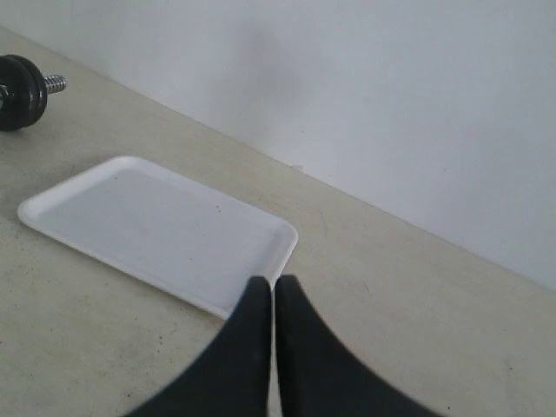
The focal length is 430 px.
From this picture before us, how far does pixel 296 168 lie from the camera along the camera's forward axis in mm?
728

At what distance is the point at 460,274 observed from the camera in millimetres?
611

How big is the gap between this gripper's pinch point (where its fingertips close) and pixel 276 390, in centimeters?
2.5

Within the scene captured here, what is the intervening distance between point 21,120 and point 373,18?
475 millimetres

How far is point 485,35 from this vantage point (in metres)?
0.544

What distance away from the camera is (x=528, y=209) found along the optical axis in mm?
597

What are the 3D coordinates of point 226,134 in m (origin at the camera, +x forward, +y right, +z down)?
(0.764, -0.089, -0.099)

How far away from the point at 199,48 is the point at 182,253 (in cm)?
41.1

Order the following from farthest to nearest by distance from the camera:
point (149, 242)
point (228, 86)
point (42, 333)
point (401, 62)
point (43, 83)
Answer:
1. point (228, 86)
2. point (401, 62)
3. point (43, 83)
4. point (149, 242)
5. point (42, 333)

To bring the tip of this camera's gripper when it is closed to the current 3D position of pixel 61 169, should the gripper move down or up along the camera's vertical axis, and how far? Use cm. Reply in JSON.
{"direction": "up", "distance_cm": 5.5}

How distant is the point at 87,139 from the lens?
1.951 feet

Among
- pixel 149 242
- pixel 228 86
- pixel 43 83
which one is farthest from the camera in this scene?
pixel 228 86

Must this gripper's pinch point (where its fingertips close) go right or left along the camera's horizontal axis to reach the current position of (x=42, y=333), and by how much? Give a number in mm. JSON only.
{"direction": "left", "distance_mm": 172}

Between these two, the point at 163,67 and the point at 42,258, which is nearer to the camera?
the point at 42,258

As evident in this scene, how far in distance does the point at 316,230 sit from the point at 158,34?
0.445 metres

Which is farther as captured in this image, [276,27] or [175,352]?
[276,27]

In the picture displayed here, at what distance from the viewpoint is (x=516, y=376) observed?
452 mm

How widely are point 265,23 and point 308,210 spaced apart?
0.293 meters

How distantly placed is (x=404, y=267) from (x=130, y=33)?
1.994ft

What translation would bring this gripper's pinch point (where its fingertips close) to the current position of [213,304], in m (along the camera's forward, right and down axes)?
(0.280, -0.058, 0.075)

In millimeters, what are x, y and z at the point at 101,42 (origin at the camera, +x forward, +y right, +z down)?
(805, -326, -275)

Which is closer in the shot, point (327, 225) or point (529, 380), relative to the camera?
point (529, 380)

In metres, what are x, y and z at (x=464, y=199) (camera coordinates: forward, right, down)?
(0.629, 0.275, 0.014)

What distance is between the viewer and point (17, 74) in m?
0.511

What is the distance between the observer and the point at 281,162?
0.738 m

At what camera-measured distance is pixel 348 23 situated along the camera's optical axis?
60.8cm

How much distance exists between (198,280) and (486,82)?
17.39 inches
